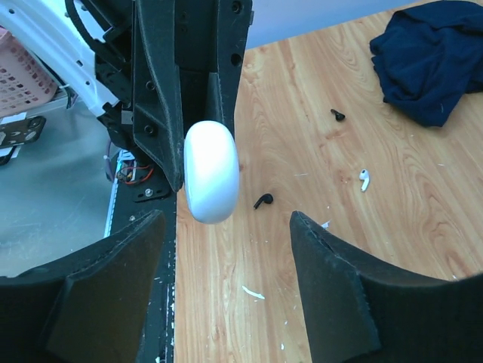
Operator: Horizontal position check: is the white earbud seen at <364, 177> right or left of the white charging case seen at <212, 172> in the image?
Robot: Right
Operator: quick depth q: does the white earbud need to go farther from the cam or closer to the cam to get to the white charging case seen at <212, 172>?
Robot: Closer
